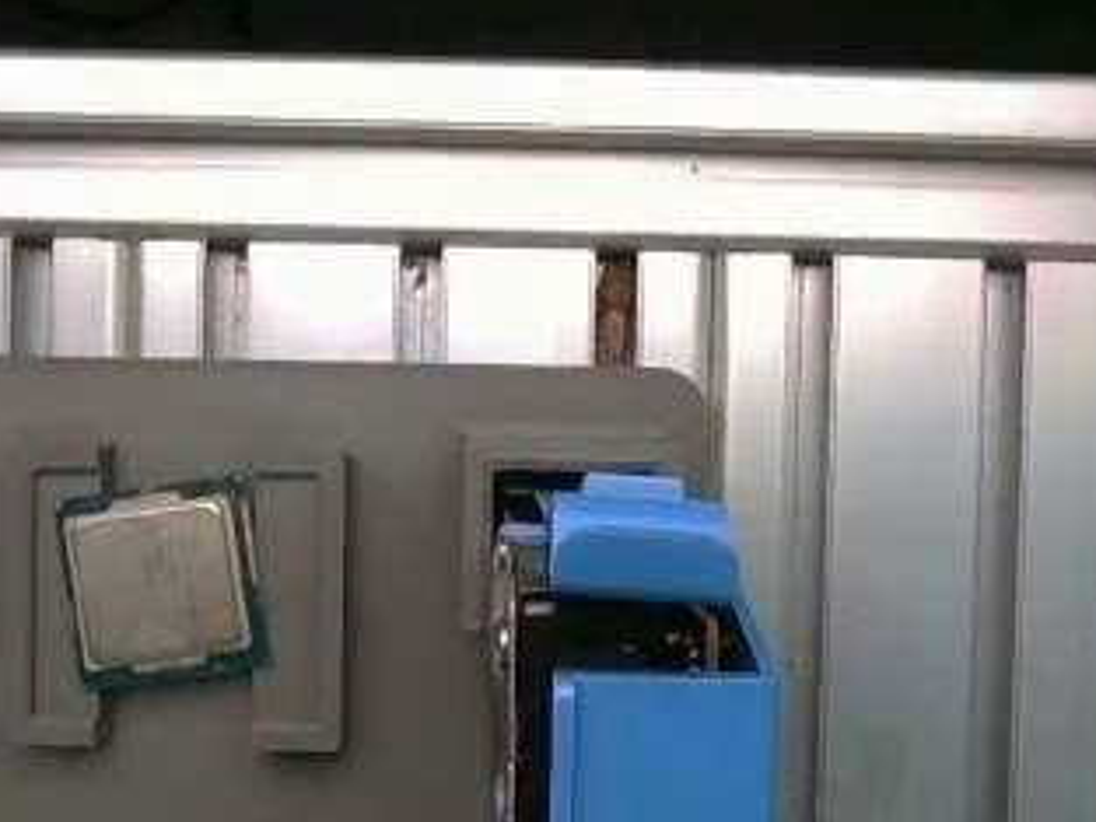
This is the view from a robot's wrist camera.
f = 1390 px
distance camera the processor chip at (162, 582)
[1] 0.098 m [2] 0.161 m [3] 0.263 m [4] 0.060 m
3
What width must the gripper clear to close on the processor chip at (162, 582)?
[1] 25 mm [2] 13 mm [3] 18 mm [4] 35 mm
4
